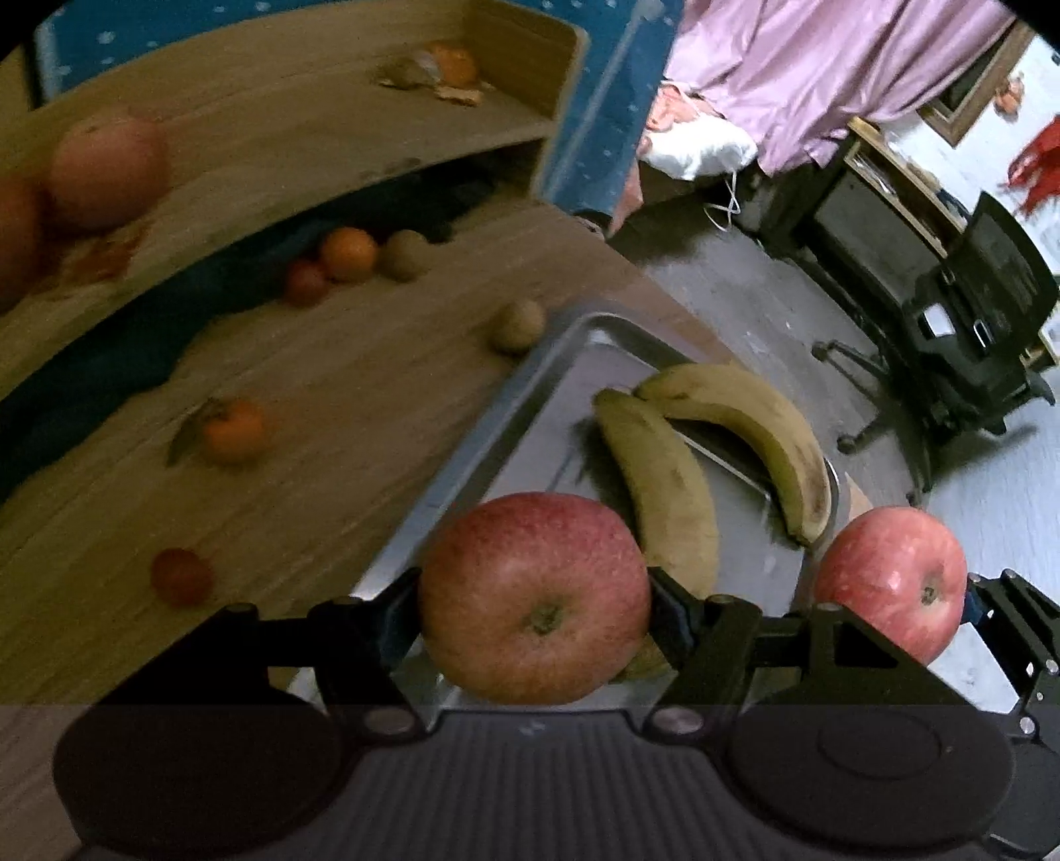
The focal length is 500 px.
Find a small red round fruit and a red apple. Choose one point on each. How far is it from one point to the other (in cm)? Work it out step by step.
Small red round fruit: pixel (182, 578), depth ≈ 15.4 cm
Red apple: pixel (535, 593), depth ≈ 11.5 cm
Gap in the image plane ≈ 13.9 cm
Depth gap = 15.4 - 11.5 = 3.9 cm
Straight-line distance = √(gap in the image plane² + depth gap²) = √(13.9² + 3.9²) = 14.4 cm
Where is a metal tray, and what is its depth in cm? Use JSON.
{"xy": [538, 438], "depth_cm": 24.0}
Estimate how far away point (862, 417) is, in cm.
151.0
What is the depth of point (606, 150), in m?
0.434
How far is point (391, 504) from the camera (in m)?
0.209
